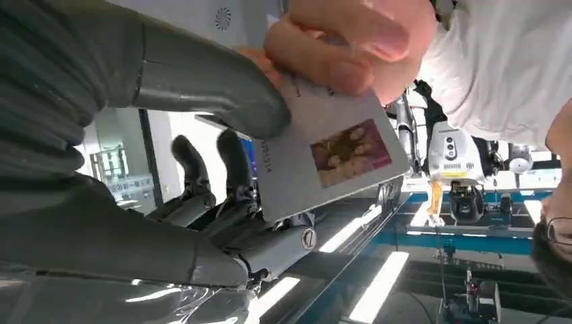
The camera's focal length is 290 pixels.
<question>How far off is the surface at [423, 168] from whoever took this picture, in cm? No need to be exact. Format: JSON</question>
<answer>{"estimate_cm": 184}</answer>
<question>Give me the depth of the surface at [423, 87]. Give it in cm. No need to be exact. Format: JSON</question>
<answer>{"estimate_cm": 175}</answer>
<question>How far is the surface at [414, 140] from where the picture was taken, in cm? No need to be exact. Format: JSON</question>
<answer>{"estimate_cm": 191}</answer>
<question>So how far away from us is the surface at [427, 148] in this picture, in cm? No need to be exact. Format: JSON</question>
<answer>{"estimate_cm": 174}</answer>
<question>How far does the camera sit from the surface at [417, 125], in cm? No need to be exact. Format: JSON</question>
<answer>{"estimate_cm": 193}</answer>
